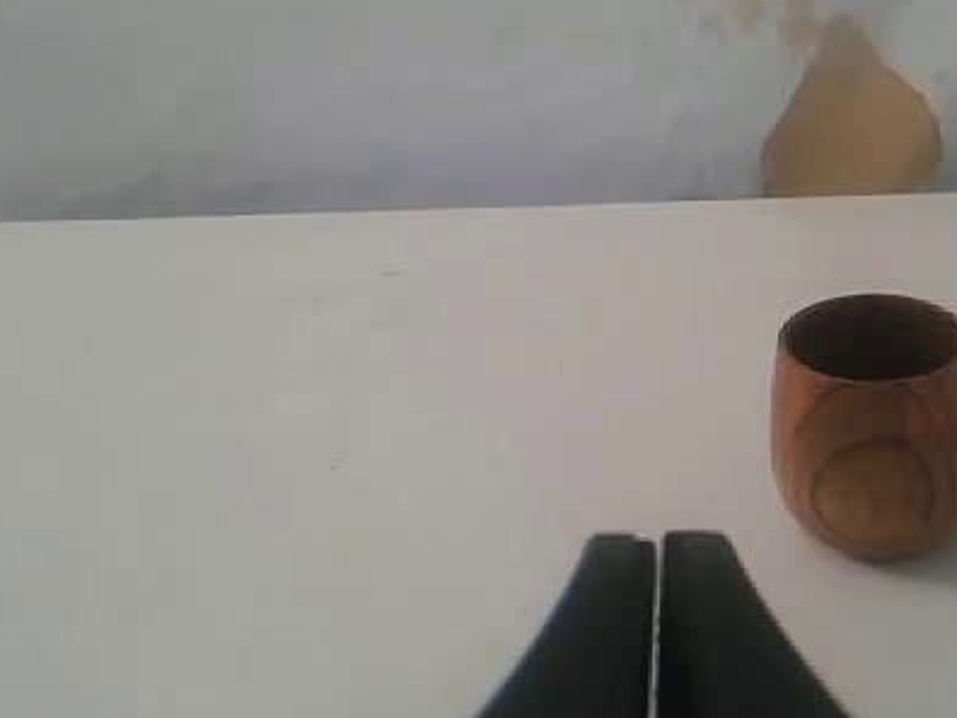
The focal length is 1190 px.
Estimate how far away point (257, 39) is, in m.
0.783
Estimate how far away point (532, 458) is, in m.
0.501
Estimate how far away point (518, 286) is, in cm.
66.5
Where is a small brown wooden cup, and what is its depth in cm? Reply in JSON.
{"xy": [873, 409], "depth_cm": 38.7}
